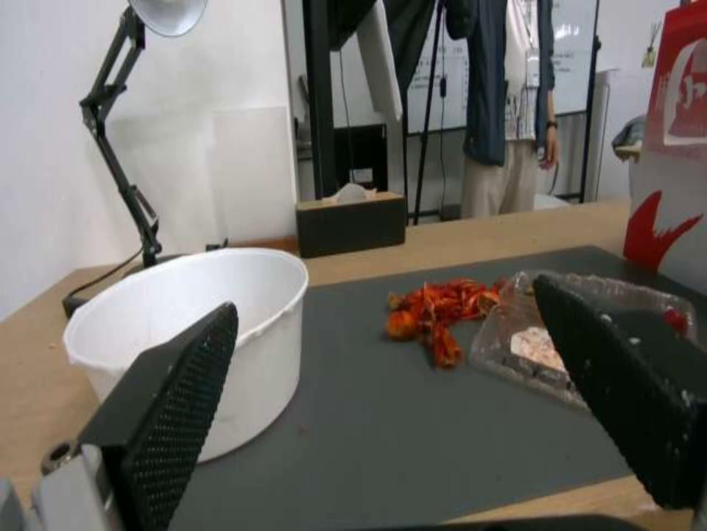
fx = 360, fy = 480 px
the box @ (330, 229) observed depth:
29.2 in
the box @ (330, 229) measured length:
9.1 in
